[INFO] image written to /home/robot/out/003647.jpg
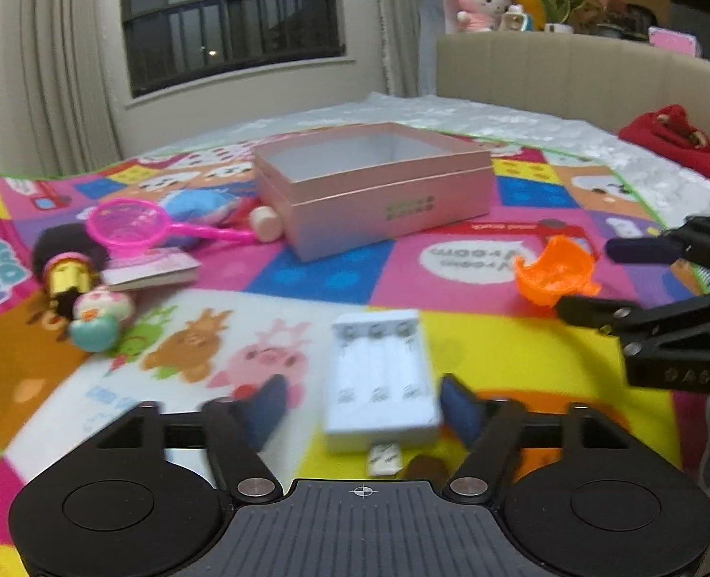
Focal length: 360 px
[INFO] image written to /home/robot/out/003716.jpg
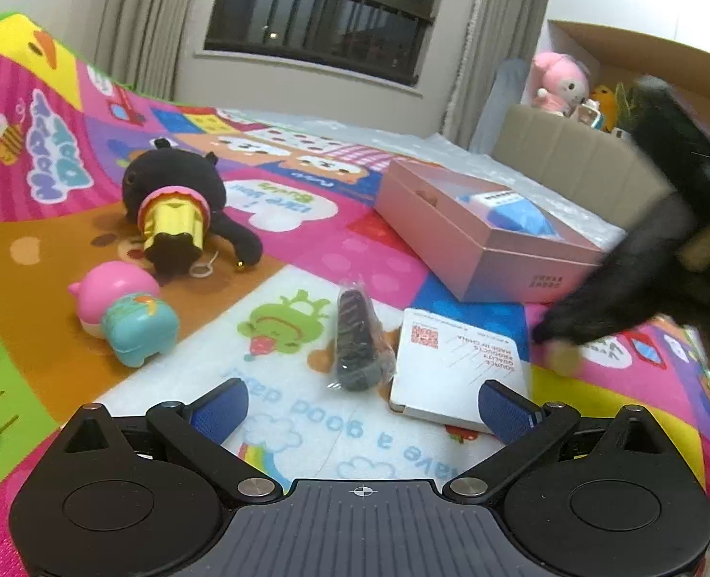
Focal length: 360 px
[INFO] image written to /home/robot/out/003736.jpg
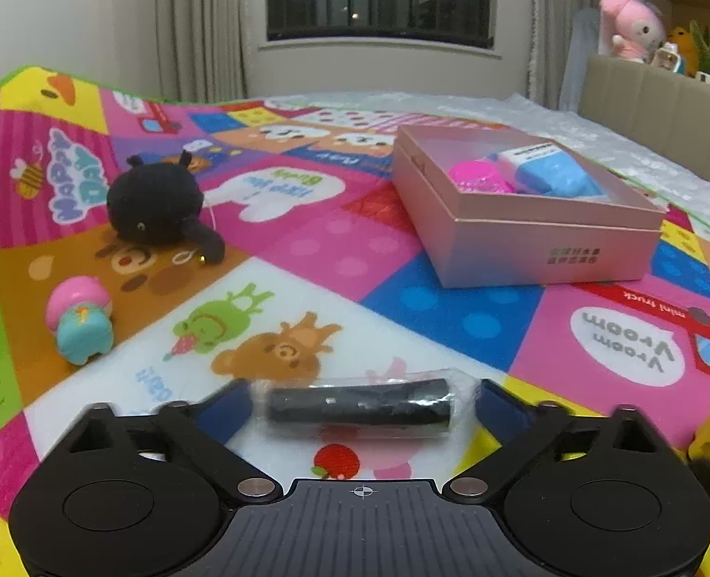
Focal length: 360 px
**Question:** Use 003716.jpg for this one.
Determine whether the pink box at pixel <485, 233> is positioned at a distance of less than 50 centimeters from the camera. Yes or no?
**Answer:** Yes

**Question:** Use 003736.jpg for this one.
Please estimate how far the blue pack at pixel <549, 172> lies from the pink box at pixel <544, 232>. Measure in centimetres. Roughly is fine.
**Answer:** Approx. 12 centimeters

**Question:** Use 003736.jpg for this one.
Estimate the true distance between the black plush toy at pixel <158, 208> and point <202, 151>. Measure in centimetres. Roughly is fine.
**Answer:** Approx. 30 centimeters

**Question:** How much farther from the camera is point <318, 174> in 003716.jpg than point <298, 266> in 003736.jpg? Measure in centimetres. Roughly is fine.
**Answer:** 27 centimeters

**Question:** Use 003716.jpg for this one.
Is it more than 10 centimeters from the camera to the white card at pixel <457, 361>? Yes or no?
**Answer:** Yes

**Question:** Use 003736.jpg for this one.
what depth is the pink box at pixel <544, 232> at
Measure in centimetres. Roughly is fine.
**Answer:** Approx. 21 centimeters

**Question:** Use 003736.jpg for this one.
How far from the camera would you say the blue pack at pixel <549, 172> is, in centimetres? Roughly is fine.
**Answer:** Approx. 29 centimeters

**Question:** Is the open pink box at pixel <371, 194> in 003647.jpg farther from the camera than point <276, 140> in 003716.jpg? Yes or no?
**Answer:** No

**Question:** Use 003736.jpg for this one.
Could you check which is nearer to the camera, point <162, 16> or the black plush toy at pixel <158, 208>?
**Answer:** The black plush toy at pixel <158, 208>

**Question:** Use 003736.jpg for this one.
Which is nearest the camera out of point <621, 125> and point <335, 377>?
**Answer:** Point <335, 377>

